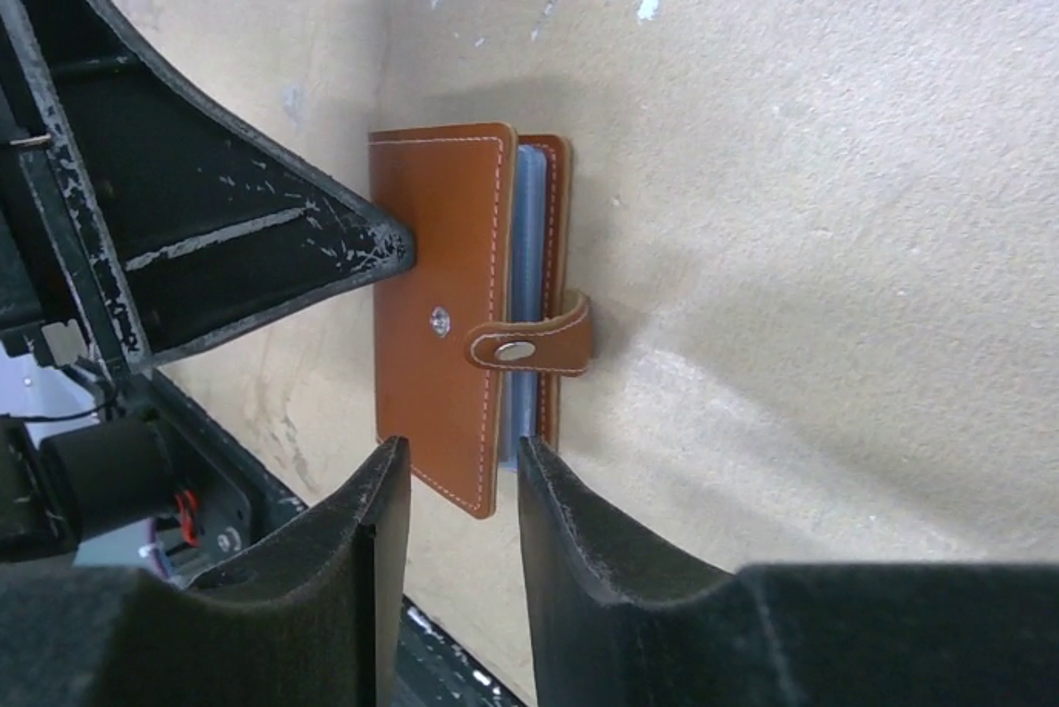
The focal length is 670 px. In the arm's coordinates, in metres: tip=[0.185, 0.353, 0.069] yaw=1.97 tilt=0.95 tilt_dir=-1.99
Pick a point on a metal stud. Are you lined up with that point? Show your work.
Metal stud: at (439, 321)
Where the gripper would land if lowered vertically: (607, 394)
Offset right in the image: about -0.037 m
Offset up in the image: about 0.020 m
Image right, in the arm's axes = (cos(yaw), sin(yaw)) = (cos(1.97), sin(1.97)) = (-0.389, 0.921)
Image up, in the arm's axes = (-sin(yaw), cos(yaw)) = (-0.921, -0.389)
Move = offset right * image right + offset up * image up = -0.037 * (-0.389, 0.921) + 0.020 * (-0.921, -0.389) = (-0.004, -0.042) m
Goal = tip + move = (0.185, 0.353) + (-0.004, -0.042) = (0.181, 0.311) m
Distance to move = sqrt((-0.004)^2 + (-0.042)^2) = 0.042 m
Lined up (within 0.02 m)? 0.042 >= 0.02, so no
